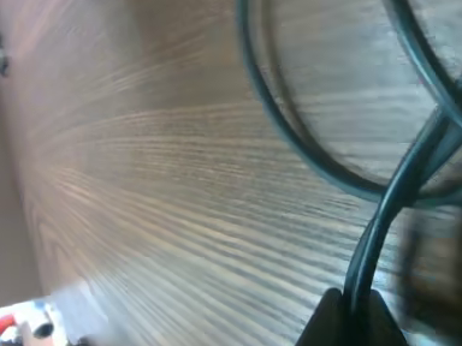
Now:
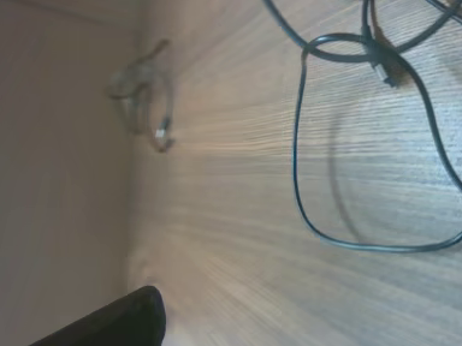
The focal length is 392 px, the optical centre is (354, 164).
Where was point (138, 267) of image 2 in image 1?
[28, 210]
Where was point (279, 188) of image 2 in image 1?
[65, 57]
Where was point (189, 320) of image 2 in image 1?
[62, 242]
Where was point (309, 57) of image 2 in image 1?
out of view
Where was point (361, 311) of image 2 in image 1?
[130, 157]
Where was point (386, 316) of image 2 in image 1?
[141, 150]
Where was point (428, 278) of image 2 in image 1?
[152, 86]
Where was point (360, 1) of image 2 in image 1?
out of view
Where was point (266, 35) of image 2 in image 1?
out of view
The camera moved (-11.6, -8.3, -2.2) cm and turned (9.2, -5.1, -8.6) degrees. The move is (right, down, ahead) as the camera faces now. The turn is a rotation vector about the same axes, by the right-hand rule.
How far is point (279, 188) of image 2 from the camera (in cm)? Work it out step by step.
Same point in image 1: (65, 57)
Lens distortion: too large to triangulate
Estimated depth ≈ 34.6 cm
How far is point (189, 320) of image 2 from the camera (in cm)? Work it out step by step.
Same point in image 1: (62, 242)
Lens distortion: too large to triangulate
Estimated depth ≈ 51.0 cm
